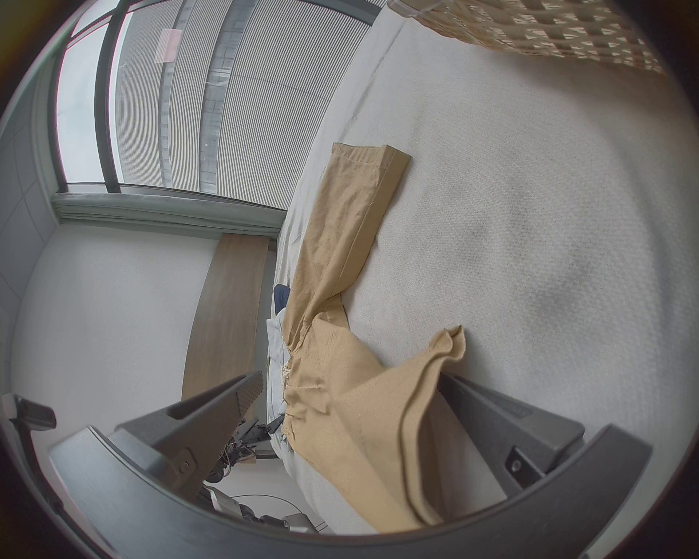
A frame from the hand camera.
What's the distance to point (256, 325) from the camera position?
A: 1054 mm
B: 395 mm
C: 1722 mm
D: 645 mm

A

Give me the range from the camera to point (373, 266).
A: 405 mm
B: 190 mm

B

As seen in the photo, which lies farther from the camera: point (395, 194) or point (514, 312)?
A: point (514, 312)
B: point (395, 194)

B

camera to point (203, 236) distance pls
A: 1261 mm
B: 2518 mm

A

Find the distance between point (287, 205) and the camera.
A: 6579 mm
B: 3009 mm
C: 1376 mm
D: 14387 mm

C

depth of point (190, 200)
A: 356 mm
B: 210 mm
C: 1025 mm
D: 604 mm

C

